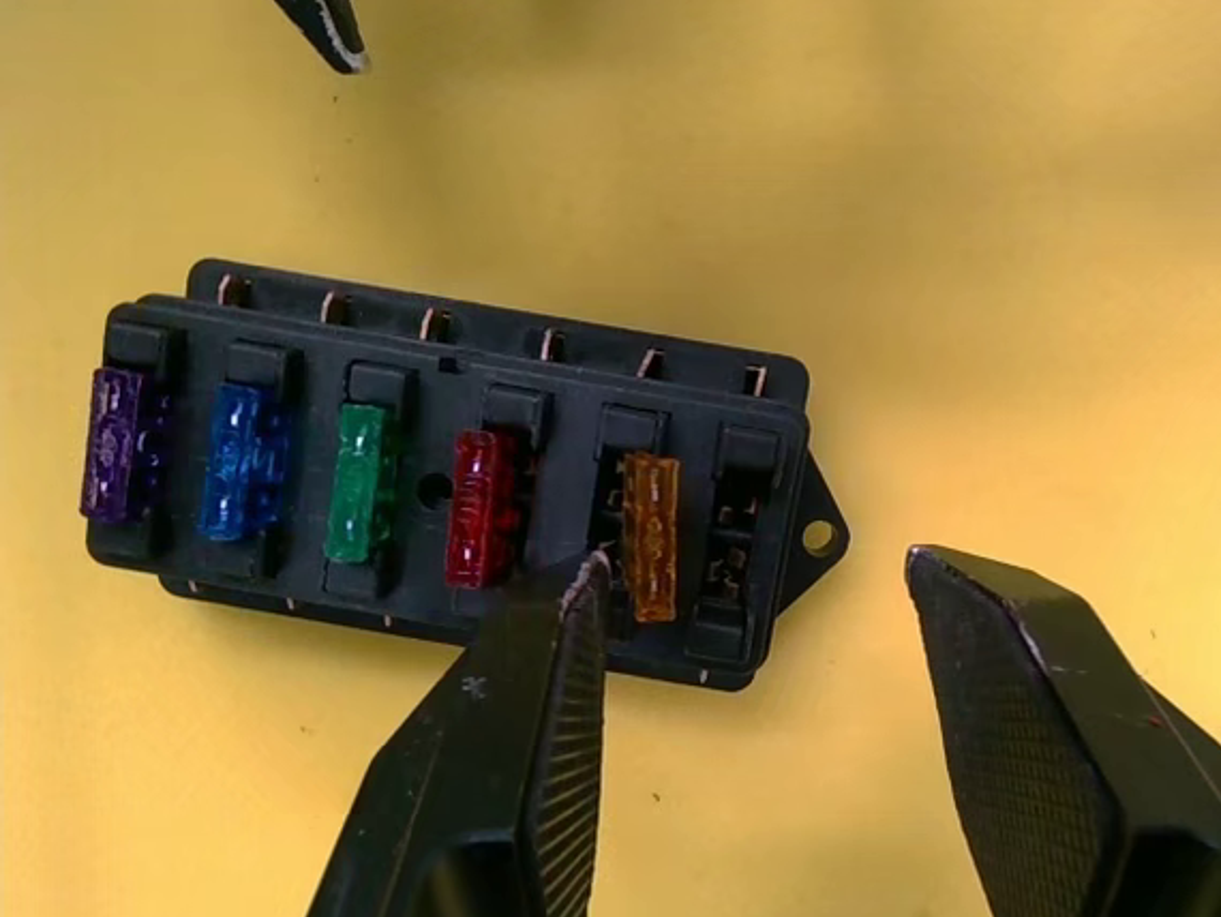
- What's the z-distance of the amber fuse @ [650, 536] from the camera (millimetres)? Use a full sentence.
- Looking through the camera, the amber fuse @ [650, 536] is about 111 mm away.
